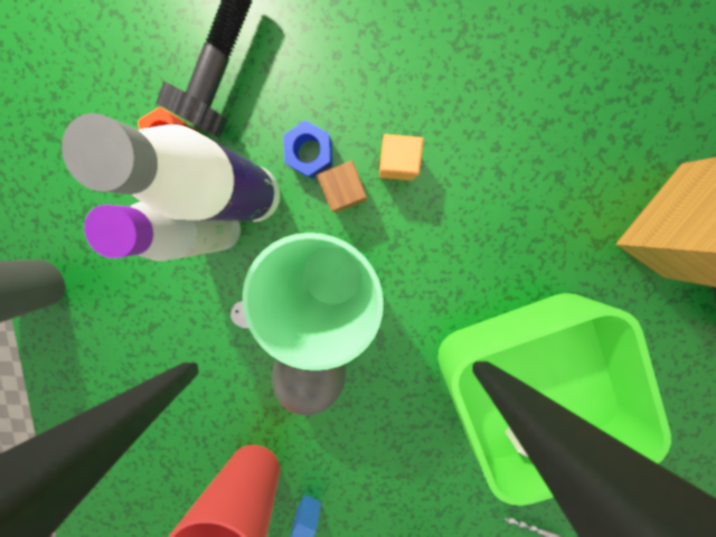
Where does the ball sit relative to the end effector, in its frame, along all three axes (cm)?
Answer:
Estimate: 3.2 centimetres left, 8.0 centimetres down and 10.4 centimetres forward.
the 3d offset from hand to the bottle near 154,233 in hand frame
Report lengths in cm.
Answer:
Looks like 11.8 centimetres left, 4.3 centimetres up and 7.8 centimetres forward.
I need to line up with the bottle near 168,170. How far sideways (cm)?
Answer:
For the bottle near 168,170: 8.3 centimetres left.
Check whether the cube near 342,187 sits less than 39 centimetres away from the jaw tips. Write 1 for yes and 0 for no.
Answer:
1
